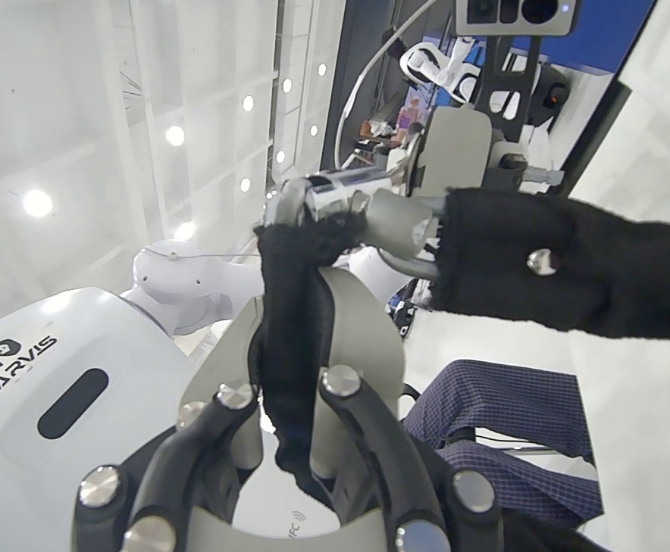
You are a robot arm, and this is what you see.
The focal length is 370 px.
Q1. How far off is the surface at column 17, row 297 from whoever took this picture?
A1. About 333.6 centimetres

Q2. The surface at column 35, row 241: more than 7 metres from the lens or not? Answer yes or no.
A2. No

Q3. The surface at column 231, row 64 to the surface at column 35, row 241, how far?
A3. About 363.8 centimetres

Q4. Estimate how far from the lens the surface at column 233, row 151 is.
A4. About 599.7 centimetres

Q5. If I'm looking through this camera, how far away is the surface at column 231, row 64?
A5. About 528.1 centimetres

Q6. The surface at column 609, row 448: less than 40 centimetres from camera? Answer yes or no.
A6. Yes

